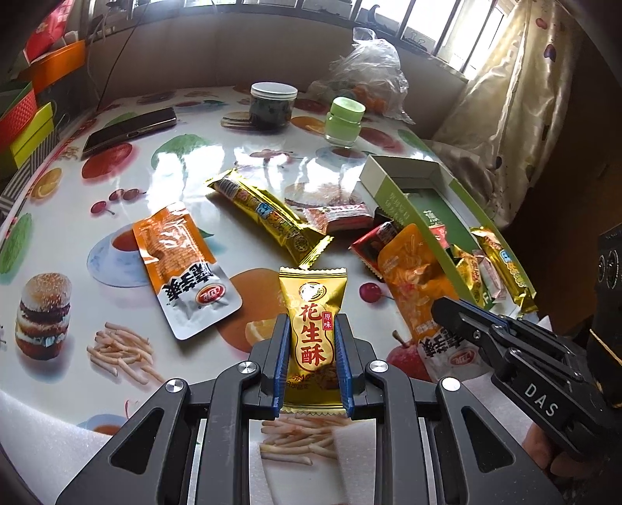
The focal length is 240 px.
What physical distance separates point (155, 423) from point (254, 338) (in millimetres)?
102

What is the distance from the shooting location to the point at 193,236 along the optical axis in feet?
0.57

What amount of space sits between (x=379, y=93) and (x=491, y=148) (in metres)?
0.43

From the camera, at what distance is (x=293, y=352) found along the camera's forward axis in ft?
0.34

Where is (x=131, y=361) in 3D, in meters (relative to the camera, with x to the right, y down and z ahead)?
(-0.120, 0.068, 0.119)

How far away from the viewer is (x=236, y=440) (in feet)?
0.15

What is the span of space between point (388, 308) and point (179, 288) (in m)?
0.16

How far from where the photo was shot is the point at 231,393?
0.06 meters

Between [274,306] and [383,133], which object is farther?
[383,133]

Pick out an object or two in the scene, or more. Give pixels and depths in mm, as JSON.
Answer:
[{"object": "tabletop", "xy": [187, 163], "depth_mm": 233}, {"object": "gold peanut candy", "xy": [312, 330], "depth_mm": 110}]

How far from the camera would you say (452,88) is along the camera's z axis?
521mm

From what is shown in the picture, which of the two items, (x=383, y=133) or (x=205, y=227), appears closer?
(x=205, y=227)

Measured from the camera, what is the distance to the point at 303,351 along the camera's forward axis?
0.345 feet

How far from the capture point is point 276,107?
29.1 cm

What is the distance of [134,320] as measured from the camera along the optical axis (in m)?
0.13

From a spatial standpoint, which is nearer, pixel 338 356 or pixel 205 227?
pixel 338 356

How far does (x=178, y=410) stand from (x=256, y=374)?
0.101 feet

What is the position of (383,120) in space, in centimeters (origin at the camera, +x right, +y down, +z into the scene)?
(16.7, -32.0, 45.8)
